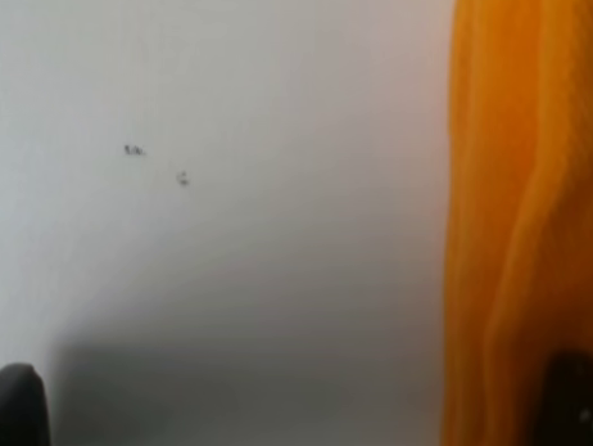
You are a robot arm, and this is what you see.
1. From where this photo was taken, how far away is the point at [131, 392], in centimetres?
13 centimetres
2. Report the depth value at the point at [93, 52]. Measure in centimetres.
12 centimetres
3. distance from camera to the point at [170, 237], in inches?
5 inches
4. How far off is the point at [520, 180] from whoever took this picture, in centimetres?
11 centimetres
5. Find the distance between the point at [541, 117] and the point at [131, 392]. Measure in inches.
3 inches
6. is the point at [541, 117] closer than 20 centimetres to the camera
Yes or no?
Yes
